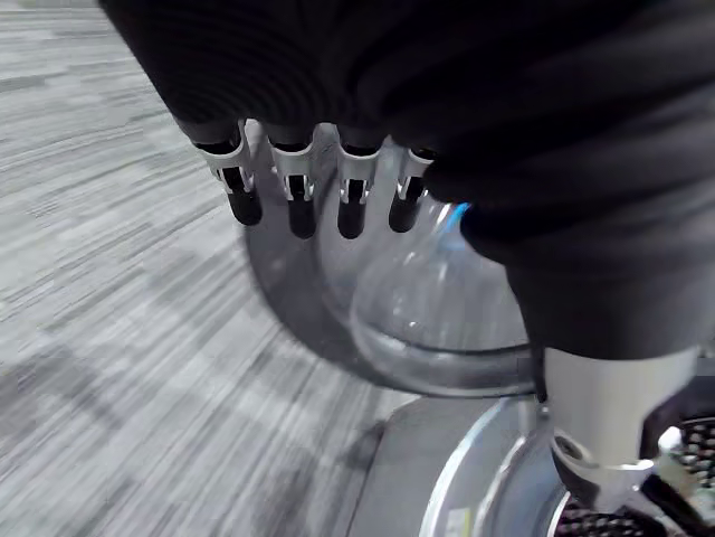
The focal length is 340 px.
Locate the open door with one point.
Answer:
(447, 302)

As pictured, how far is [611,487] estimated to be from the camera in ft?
0.369

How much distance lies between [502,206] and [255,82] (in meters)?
0.061

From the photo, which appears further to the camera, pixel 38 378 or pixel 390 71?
pixel 38 378

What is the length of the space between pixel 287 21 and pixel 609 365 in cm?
10.0

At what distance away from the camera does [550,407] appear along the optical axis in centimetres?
10.7

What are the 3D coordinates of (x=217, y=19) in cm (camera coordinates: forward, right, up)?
(6.3, -2.8, 4.9)

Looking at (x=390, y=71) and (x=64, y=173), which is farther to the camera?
(x=64, y=173)

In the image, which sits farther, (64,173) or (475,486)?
(64,173)

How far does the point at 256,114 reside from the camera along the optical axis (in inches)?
3.41

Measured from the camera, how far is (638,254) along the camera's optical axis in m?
0.063

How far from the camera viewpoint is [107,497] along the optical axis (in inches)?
17.05

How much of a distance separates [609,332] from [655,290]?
0.043 ft

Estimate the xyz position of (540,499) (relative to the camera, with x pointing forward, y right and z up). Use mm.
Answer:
(362, 186, -234)

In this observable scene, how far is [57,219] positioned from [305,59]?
0.766 meters

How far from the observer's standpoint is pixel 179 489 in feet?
1.573

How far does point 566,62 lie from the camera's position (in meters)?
0.048

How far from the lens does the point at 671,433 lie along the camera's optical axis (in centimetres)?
9.6
